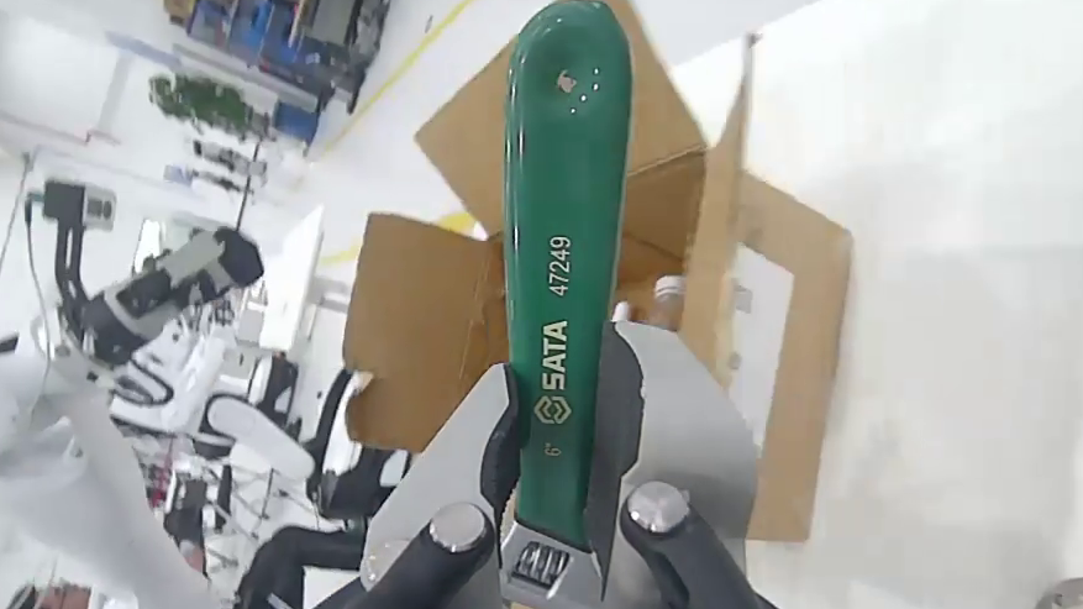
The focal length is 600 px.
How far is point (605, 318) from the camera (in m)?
0.115
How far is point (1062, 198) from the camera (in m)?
0.327
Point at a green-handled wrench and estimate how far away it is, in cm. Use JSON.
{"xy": [568, 98], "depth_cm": 9.4}
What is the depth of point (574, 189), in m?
0.102
